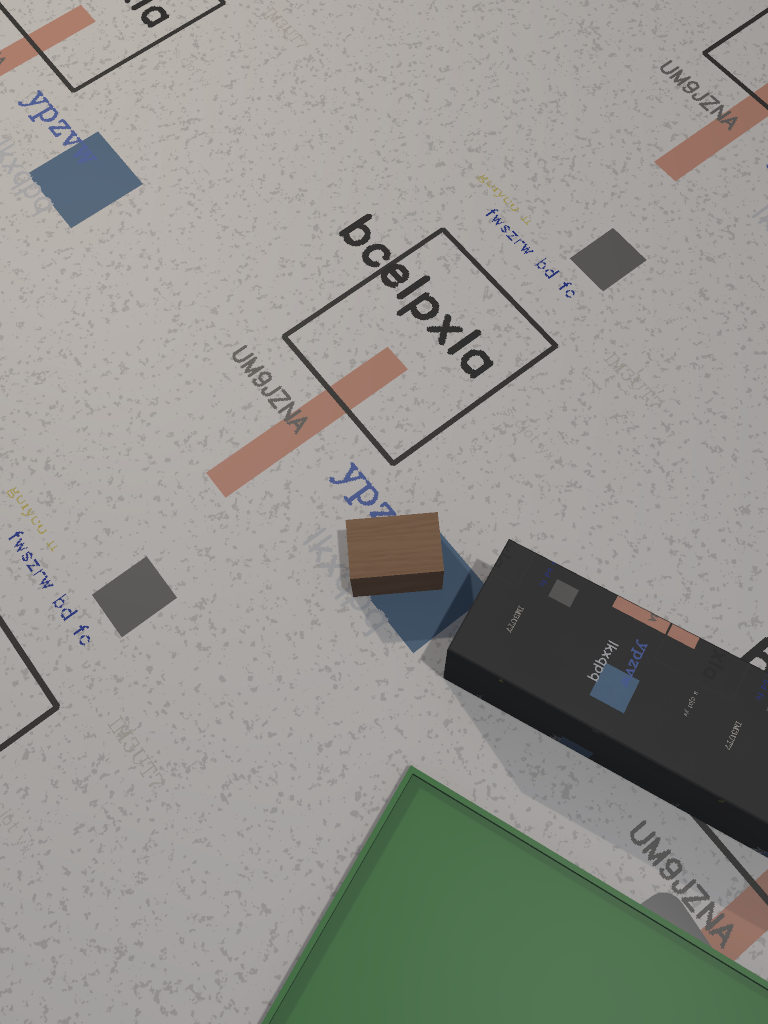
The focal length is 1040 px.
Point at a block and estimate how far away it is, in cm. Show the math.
Pixel: (395, 554)
Edges: (348, 558), (441, 550)
Apparent size = √((441 − 348)² + (558 − 550)²) = 93 px
Real size ≈ 5.0 cm
Depth = focal length × real size / apparent size = 1040 × 5.0 / 93 = 55.9 cm
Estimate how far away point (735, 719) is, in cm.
48.4
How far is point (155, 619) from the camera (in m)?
0.58
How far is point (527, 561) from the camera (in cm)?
51.4
